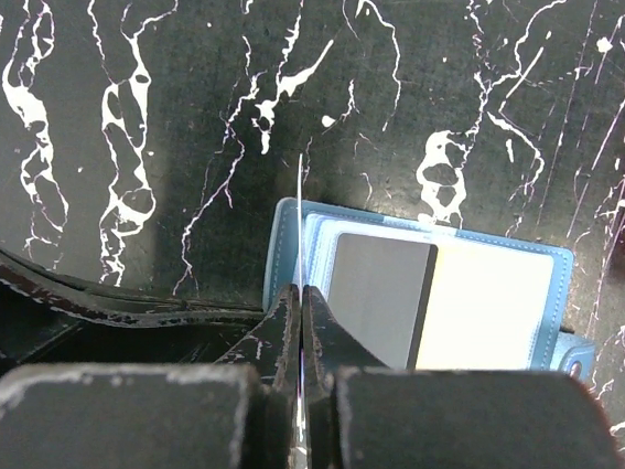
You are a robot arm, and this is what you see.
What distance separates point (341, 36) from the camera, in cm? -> 21 cm
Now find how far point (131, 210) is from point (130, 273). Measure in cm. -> 3 cm
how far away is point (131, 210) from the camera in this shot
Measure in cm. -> 22 cm
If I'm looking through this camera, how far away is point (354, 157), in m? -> 0.22 m
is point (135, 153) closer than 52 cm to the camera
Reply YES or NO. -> YES
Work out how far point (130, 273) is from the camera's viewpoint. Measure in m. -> 0.23 m
